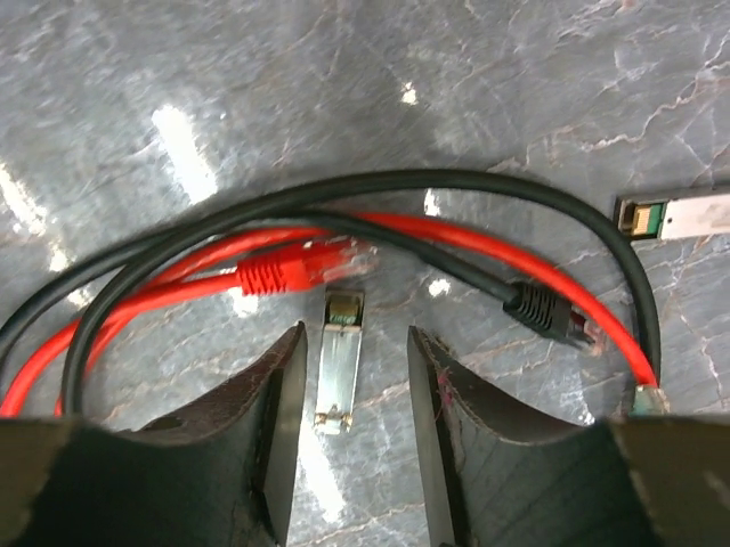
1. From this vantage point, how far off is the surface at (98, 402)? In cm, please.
Roughly 17.1 centimetres.
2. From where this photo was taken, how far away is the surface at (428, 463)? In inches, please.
Roughly 4.0 inches.
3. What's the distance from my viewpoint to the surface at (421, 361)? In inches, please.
Roughly 4.3 inches.
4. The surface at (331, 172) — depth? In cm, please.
Roughly 13.4 centimetres.
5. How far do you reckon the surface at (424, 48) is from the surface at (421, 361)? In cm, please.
Roughly 8.3 centimetres.
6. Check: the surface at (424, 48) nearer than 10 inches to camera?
Yep.
